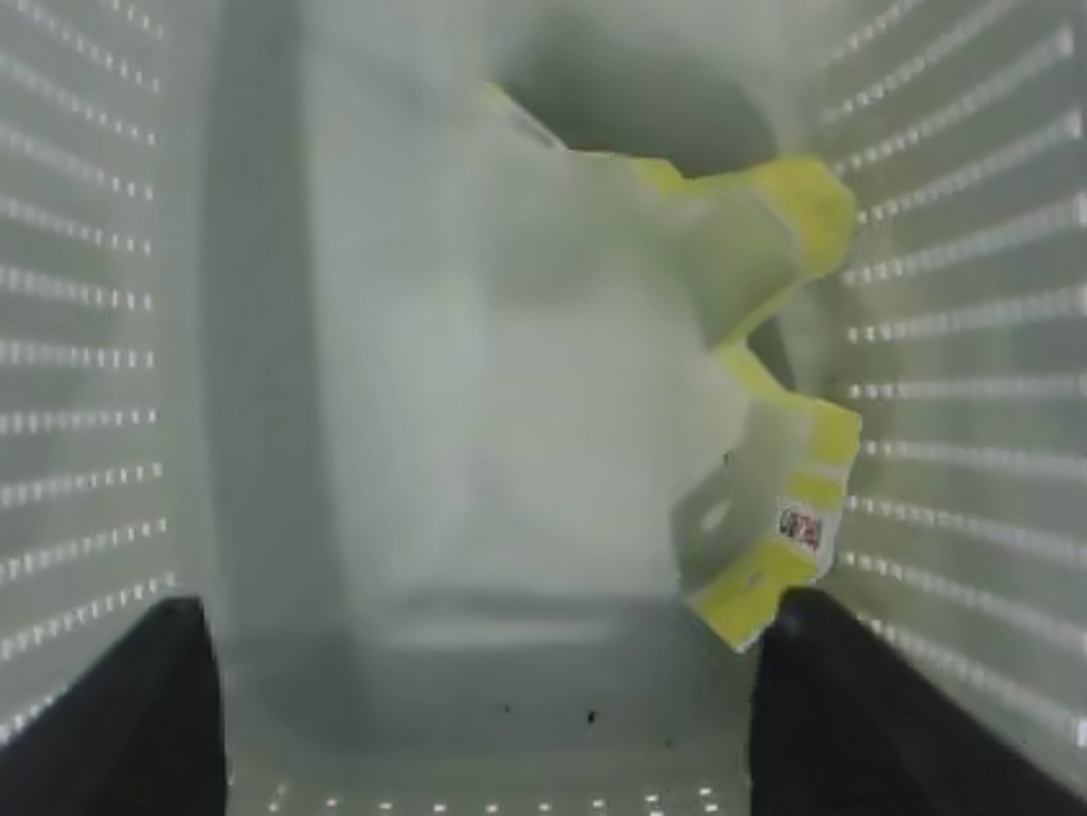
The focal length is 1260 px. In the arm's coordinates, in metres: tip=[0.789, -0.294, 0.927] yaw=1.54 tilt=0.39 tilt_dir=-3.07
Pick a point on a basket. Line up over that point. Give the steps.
Basket: pixel (50, 311)
Going straight down, the gripper lands at: (492, 466)
Gap right in the picture ~ -0.074 m
Gap up in the picture ~ 0.031 m
Picture right, in the arm's axes = (cos(yaw), sin(yaw)) = (cos(1.54), sin(1.54)) = (0.031, 1.000)
Picture up, in the arm's axes = (-sin(yaw), cos(yaw)) = (-1.000, 0.031)
Move = gap right * picture right + gap up * picture up = -0.074 * (0.031, 1.000) + 0.031 * (-1.000, 0.031) = (-0.033, -0.073) m
Goal = tip + move = (0.789, -0.294) + (-0.033, -0.073) = (0.756, -0.367) m
Length of the move = sqrt((-0.033)**2 + (-0.073)**2) = 0.080 m
Lined up already (within 0.02 m)? 0.080 >= 0.02, so no
